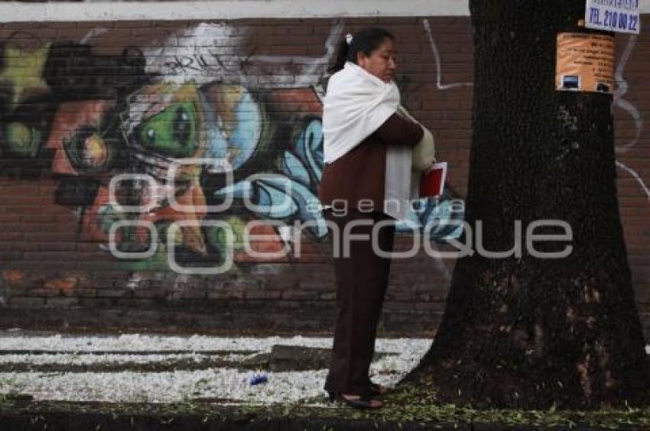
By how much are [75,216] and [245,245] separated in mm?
1719

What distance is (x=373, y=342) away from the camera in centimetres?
1009

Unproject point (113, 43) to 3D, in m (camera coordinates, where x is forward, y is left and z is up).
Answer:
(19.72, 2.03, 1.65)

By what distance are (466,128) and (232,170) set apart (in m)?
2.29

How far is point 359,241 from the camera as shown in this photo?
982 centimetres

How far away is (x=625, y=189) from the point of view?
1883 cm

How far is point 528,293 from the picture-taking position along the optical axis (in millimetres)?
10141

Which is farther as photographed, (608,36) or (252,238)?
(252,238)

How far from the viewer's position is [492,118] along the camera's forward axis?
34.1ft

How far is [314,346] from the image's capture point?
15437 millimetres

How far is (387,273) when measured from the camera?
10.0 meters

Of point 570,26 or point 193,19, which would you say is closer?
point 570,26

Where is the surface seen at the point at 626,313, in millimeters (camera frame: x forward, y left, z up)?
(10211, -1502, -489)

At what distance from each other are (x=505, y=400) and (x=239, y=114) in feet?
32.5

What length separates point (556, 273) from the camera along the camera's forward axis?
1009 cm

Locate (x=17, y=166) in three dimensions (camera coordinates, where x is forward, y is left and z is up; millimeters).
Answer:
(20078, 3013, 483)

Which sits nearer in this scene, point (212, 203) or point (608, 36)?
point (608, 36)

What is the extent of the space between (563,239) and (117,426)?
2.35 meters

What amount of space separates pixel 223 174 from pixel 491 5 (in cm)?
951

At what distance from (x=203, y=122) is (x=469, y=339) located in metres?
9.61

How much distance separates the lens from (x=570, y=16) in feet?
33.2
